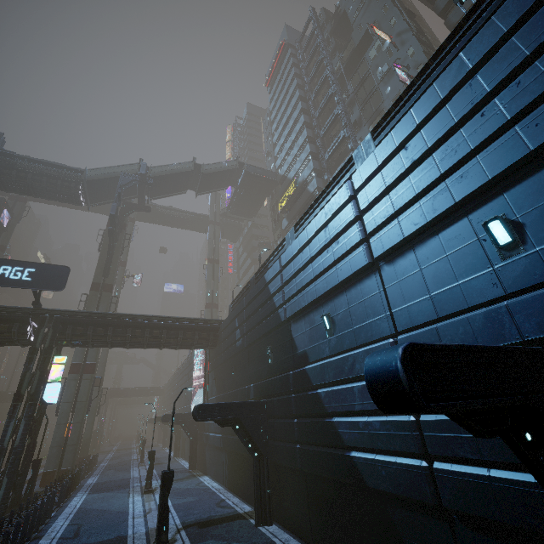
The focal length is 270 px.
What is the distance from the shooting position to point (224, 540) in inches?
424

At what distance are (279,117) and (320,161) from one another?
18.0 meters

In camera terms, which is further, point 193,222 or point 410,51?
point 193,222

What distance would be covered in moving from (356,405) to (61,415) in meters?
29.6

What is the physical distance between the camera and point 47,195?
30.7 metres

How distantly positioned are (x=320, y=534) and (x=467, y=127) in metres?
13.0

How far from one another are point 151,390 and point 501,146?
78168 mm

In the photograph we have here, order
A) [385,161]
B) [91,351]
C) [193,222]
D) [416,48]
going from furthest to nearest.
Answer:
[193,222] > [91,351] > [416,48] > [385,161]

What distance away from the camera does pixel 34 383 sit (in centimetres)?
1850

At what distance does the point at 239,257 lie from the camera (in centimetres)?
6506

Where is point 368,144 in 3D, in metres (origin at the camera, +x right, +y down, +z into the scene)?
(3.56, -4.69, 10.04)

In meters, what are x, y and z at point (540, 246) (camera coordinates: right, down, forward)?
(4.90, -0.46, 4.97)

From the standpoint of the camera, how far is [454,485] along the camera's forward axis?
5.55 meters

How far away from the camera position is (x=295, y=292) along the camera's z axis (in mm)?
12797

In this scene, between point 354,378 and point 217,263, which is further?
point 217,263

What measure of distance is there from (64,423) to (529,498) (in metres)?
33.1

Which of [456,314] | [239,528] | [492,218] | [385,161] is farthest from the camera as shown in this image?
[239,528]

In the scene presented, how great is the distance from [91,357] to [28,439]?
32.4 ft

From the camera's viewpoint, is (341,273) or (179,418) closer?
(341,273)

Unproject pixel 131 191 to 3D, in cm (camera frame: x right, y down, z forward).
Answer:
(-1897, -1083, 3669)

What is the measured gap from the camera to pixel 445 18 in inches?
979

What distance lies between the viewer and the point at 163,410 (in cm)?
6612

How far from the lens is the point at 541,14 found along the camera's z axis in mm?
5234
